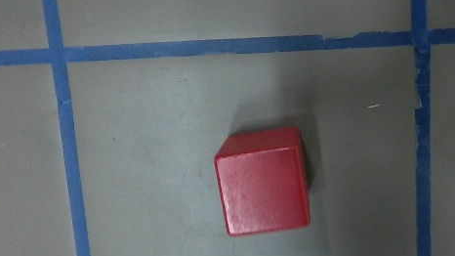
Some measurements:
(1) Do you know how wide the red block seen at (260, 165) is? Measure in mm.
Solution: About 49 mm, judging by the image.
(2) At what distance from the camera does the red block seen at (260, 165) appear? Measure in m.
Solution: Depth: 0.254 m.
